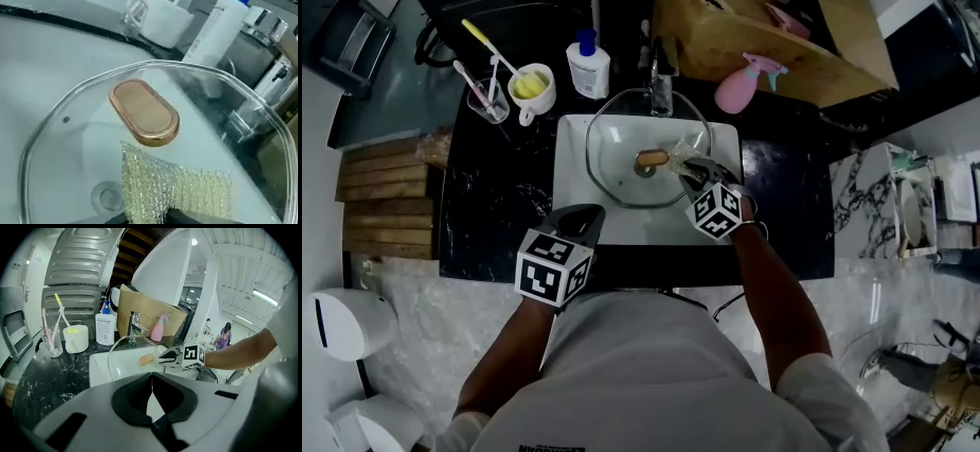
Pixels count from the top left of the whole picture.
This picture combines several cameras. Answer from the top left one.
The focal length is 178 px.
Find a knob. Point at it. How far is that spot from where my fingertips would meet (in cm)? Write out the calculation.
Where the fingertips would meet: pixel (145, 204), depth ≈ 10.7 cm
Knob: pixel (144, 113), depth ≈ 13.2 cm
Ahead = object depth − fingertip depth = 13.2 − 10.7 = 2.5 cm
Right of the fingertips ≈ -0.2 cm
Down from the fingertips ≈ -5.8 cm
Total distance = √(ahead² + right² + down²) = √(2.5² + (-0.2)² + (-5.8)²) = 6.3 cm
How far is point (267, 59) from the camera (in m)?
0.486
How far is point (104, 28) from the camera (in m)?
0.291
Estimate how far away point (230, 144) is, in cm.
21.0
